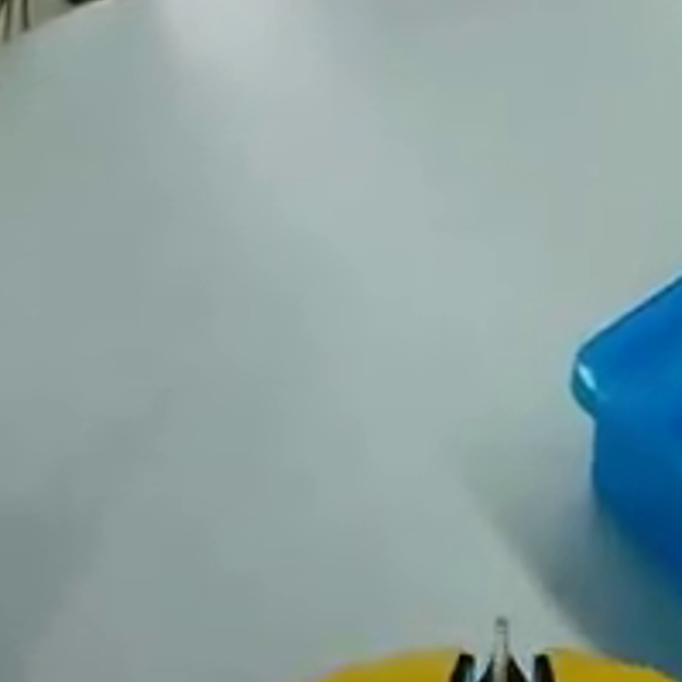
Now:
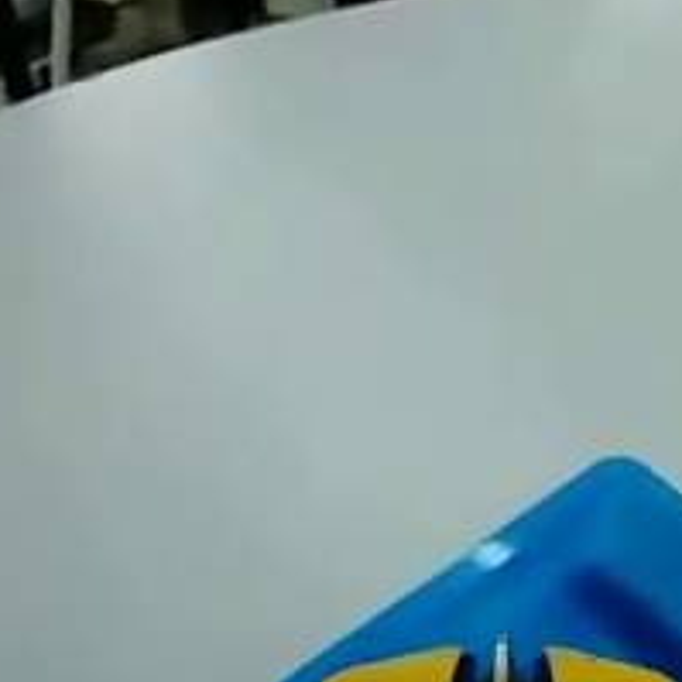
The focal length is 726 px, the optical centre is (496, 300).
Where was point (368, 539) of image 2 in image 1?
[583, 295]
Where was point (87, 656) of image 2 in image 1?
[285, 421]
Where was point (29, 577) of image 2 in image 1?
[213, 354]
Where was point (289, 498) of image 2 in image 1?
[497, 263]
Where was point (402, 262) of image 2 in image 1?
[575, 76]
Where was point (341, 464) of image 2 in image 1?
[545, 233]
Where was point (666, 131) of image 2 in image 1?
out of view
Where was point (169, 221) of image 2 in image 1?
[331, 52]
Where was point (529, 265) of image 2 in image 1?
out of view
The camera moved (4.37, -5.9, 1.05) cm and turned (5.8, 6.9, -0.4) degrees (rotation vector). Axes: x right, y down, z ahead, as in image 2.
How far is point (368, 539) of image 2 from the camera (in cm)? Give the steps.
Match in image 1: (583, 295)
Lens distortion: too large to triangulate
Depth: about 23.8 cm
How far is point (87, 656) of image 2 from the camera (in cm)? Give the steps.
Match in image 1: (285, 421)
Lens distortion: too large to triangulate
Depth: about 19.0 cm
